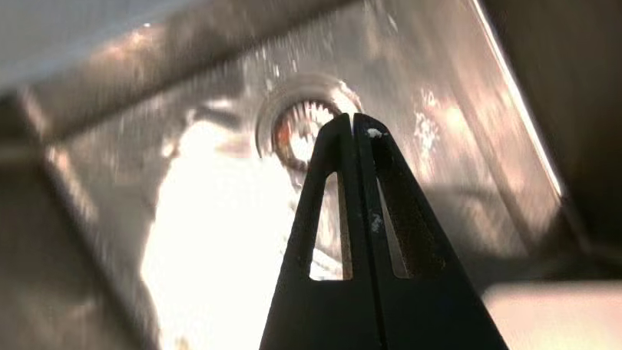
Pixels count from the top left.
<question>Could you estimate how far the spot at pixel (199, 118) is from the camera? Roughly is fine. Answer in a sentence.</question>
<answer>The distance between the camera and the spot at pixel (199, 118) comes out to 49 cm.</answer>
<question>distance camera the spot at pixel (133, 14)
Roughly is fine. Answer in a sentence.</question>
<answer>The spot at pixel (133, 14) sits 27 cm from the camera.</answer>
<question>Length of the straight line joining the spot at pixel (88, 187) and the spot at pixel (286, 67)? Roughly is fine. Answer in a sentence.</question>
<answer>The real-world distance between the spot at pixel (88, 187) and the spot at pixel (286, 67) is approximately 22 cm.</answer>
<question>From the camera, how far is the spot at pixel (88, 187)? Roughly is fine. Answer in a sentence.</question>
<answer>The distance between the lens and the spot at pixel (88, 187) is 47 cm.</answer>
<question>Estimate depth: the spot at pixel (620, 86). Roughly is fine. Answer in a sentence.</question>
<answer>In camera coordinates, the spot at pixel (620, 86) has a depth of 43 cm.</answer>
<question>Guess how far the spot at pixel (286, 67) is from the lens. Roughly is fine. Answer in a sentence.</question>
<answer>The distance from the camera to the spot at pixel (286, 67) is 50 cm.</answer>
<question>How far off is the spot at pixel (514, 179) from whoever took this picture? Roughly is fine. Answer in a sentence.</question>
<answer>The distance between the lens and the spot at pixel (514, 179) is 56 cm.</answer>
